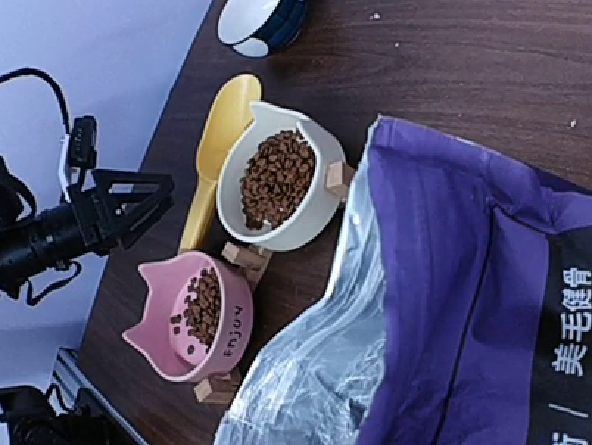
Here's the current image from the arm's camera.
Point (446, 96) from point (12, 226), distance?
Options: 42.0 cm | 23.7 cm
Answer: 42.0 cm
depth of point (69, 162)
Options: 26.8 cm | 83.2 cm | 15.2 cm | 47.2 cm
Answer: 47.2 cm
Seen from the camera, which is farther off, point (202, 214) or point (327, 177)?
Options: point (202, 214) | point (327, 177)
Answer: point (202, 214)
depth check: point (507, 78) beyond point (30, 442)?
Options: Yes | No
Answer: No
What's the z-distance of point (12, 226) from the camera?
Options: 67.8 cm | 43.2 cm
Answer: 43.2 cm
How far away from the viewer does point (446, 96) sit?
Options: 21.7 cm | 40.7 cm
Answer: 40.7 cm
